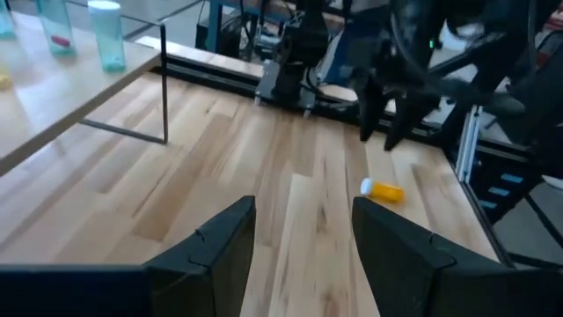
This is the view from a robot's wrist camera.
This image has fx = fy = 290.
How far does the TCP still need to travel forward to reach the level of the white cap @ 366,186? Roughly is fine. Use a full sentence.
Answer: The fingertips would draw even with the white cap @ 366,186 after a forward move of 30 centimeters.
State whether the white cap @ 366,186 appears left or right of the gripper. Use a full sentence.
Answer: Relative to the gripper, the white cap @ 366,186 is on the right.
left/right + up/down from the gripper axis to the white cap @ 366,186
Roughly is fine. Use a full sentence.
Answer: The sideways and vertical offset from the gripper's axis to the white cap @ 366,186 is 12 centimeters right and 13 centimeters down.
